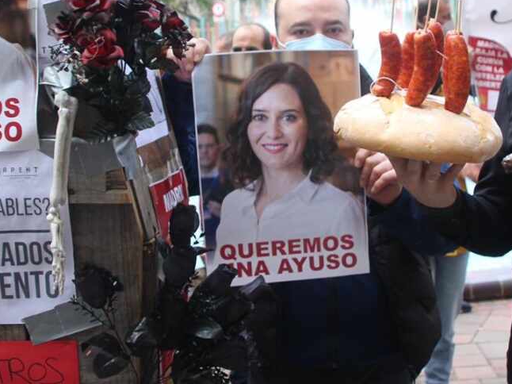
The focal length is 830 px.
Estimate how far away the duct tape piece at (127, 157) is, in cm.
162.1
